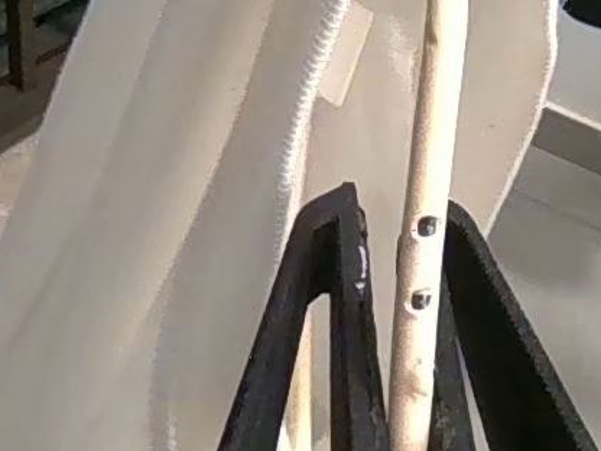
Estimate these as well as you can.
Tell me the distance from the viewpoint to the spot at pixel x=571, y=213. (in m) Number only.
1.5
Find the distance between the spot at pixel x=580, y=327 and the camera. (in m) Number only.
1.3
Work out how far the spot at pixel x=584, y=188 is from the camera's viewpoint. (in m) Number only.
1.5
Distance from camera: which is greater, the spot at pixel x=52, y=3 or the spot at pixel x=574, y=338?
spot at pixel x=574, y=338
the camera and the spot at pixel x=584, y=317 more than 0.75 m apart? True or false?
True.
